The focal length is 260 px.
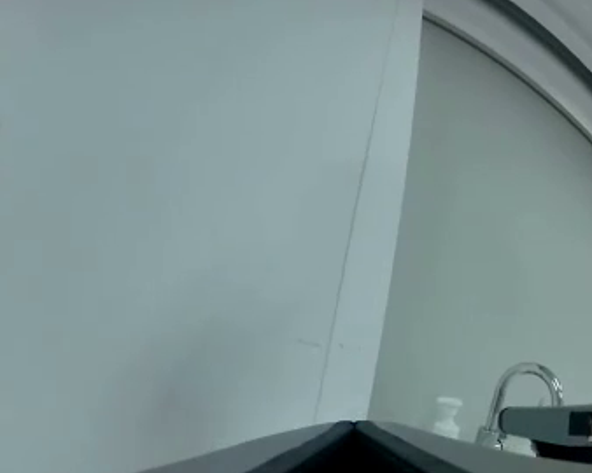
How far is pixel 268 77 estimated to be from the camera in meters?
0.579

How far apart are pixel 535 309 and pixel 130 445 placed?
1173 mm

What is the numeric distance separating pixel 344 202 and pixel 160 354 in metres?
0.417

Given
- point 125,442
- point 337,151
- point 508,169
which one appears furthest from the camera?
point 508,169

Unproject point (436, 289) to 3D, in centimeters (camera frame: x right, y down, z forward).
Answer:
(37.5, 13.4, 63.0)

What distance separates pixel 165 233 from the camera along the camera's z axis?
1.484ft

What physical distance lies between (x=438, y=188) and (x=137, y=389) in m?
0.875

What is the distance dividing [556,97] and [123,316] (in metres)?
2.038

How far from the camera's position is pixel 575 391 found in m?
0.581

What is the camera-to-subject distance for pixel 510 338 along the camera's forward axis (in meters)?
0.615

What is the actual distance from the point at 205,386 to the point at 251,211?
304 mm

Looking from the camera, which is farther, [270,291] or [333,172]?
[333,172]

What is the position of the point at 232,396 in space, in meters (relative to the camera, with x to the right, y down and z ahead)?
(-0.113, 0.252, 0.380)

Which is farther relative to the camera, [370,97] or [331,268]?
[370,97]

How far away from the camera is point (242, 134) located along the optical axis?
20.70 inches

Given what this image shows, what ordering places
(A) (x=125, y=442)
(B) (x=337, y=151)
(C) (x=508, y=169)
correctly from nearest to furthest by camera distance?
(A) (x=125, y=442) → (B) (x=337, y=151) → (C) (x=508, y=169)

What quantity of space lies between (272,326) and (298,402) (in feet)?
0.445

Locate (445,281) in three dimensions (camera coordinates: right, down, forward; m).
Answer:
(0.408, 0.111, 0.642)

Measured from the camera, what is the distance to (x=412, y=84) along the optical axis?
633mm

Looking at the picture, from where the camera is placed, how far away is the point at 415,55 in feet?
2.240

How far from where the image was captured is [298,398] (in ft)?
1.268

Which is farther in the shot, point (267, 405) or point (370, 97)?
point (370, 97)

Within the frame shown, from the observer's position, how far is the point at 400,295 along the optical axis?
0.612m
